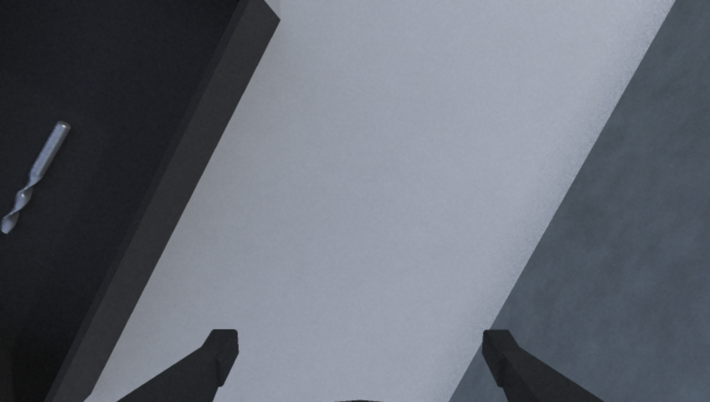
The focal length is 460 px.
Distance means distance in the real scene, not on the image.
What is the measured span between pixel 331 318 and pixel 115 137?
14.1cm

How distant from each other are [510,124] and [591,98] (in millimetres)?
40

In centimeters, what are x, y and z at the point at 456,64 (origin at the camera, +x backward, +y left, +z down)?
(-21.9, -4.9, -6.5)

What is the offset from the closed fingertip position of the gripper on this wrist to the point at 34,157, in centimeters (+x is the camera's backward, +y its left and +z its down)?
(-10.3, 16.0, -6.0)

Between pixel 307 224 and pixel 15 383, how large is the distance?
168 mm

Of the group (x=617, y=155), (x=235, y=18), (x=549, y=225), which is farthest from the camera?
(x=549, y=225)

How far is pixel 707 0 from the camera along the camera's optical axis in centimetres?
64.6

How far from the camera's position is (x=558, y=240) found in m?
0.740

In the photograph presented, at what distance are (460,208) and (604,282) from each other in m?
0.458

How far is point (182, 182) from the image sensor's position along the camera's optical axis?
0.676 feet

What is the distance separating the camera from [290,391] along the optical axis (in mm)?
251

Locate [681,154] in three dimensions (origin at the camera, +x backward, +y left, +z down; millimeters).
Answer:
(-559, -398, -57)

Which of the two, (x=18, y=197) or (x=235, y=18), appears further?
(x=18, y=197)

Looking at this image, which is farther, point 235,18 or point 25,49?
point 25,49

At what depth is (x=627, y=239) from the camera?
0.583m

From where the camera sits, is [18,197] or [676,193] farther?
[676,193]

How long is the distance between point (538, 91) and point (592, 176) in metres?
0.586

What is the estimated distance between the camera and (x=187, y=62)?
0.218m

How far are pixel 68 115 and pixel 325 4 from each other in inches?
5.35

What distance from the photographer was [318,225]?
234mm

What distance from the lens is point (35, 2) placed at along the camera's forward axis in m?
0.214

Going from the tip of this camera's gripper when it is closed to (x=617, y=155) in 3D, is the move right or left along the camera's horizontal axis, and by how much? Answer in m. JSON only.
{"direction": "right", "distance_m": 0.393}

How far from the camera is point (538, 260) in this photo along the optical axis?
2.538 ft

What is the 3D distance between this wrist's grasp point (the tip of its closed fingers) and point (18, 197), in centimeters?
20.0

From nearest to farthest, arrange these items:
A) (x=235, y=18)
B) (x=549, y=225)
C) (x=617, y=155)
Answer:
(x=235, y=18) → (x=617, y=155) → (x=549, y=225)

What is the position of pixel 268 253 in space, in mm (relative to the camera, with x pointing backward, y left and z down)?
(-237, 45, 27)
